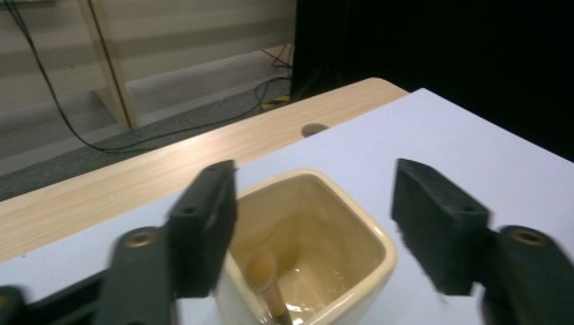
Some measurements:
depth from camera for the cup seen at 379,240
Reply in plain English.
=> Roughly 15.5 cm.
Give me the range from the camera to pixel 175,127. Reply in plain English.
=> It's about 144.6 cm away.
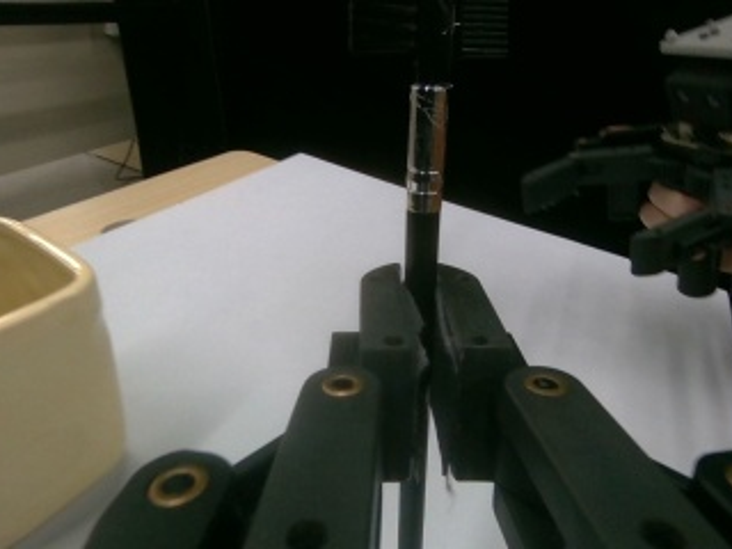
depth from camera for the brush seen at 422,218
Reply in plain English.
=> Roughly 9.3 cm.
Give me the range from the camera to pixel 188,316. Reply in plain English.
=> It's about 34.6 cm away.
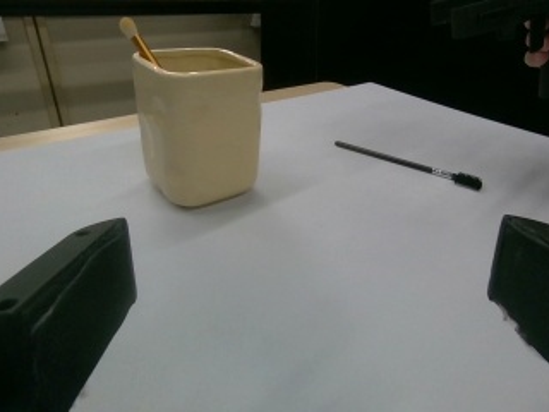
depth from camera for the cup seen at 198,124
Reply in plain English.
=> Roughly 26.4 cm.
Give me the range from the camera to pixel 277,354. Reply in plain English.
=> It's about 19.9 cm away.
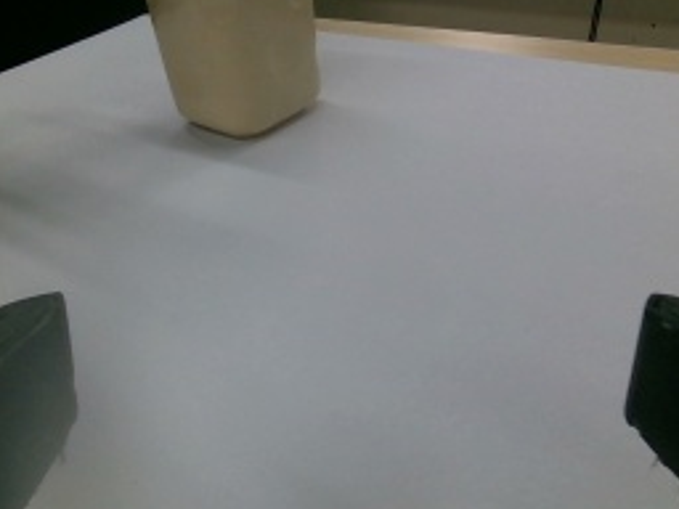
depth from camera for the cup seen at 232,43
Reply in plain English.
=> Roughly 33.3 cm.
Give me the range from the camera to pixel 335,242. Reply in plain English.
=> It's about 27.7 cm away.
